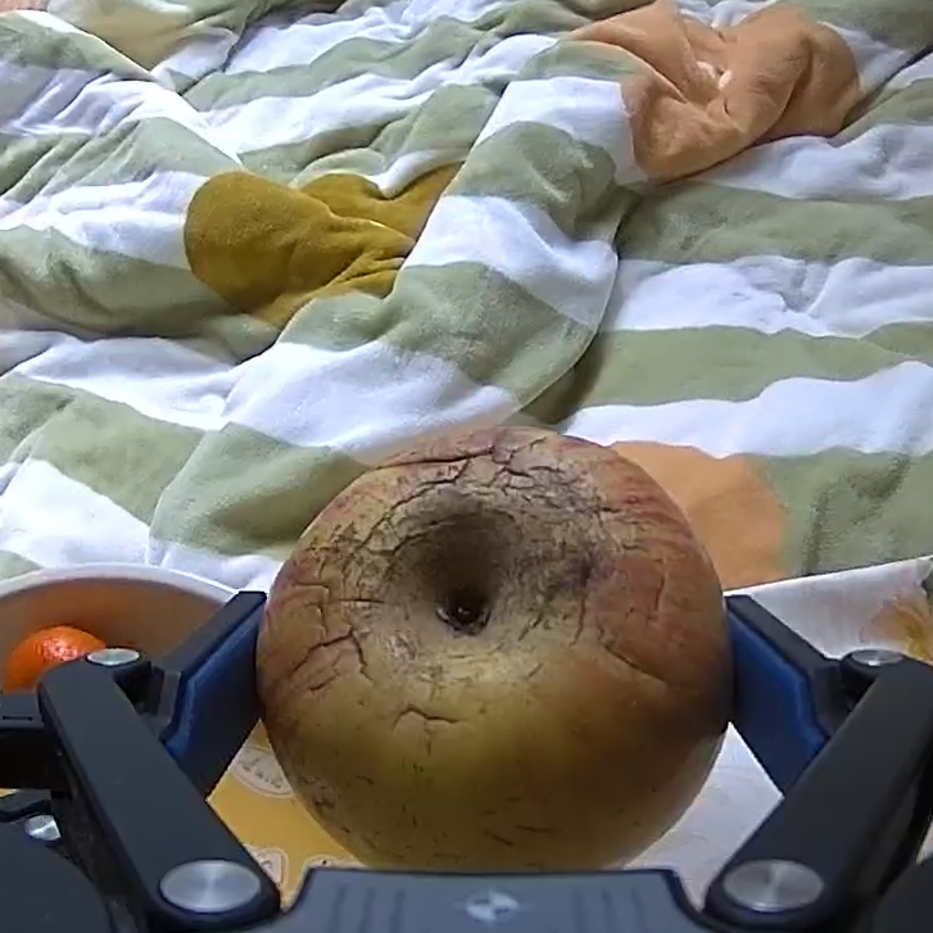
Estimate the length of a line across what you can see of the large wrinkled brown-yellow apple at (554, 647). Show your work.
True span ~ 5.8 cm
Endpoints: (258, 652), (729, 645)
Span in the image = sqrt((729 - 258)**2 + (652 - 645)**2) = 471 px
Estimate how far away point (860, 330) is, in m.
0.555
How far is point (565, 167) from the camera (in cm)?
60.1
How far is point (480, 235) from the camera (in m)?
0.555
